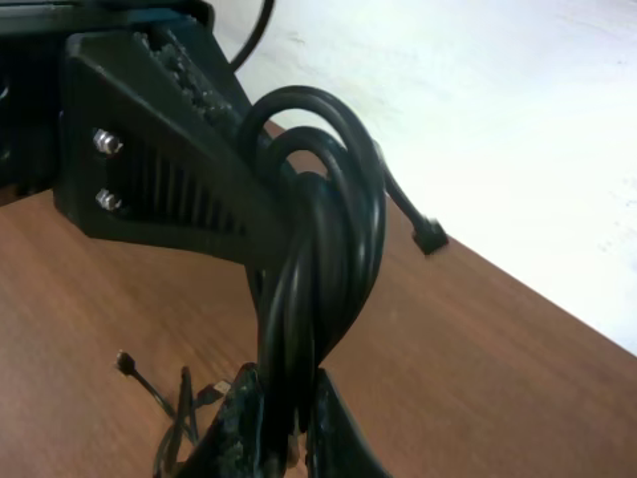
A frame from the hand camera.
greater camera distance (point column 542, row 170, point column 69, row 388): point column 542, row 170
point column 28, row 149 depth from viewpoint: 12.0 centimeters
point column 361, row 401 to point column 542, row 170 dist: 36.5 centimeters
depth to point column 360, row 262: 9.5 centimeters
